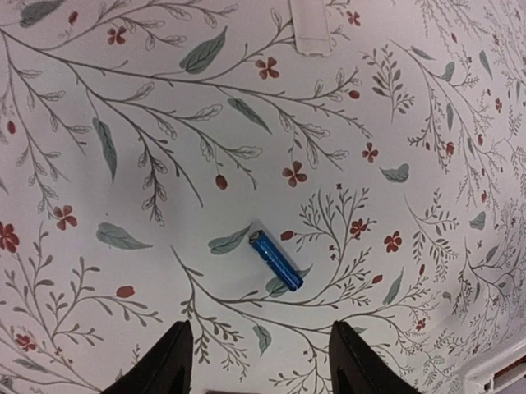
Vertical TCP aim correction toward the floral cloth near (165, 123) (wrist cam): up
the blue battery near (274, 258) fingertip range: 0.06 metres
forward reach from the jaw tips to the floral cloth near (165, 123): 0.08 metres
L/R offset from the fingertips to the floral cloth near (165, 123): left: 0.05 metres
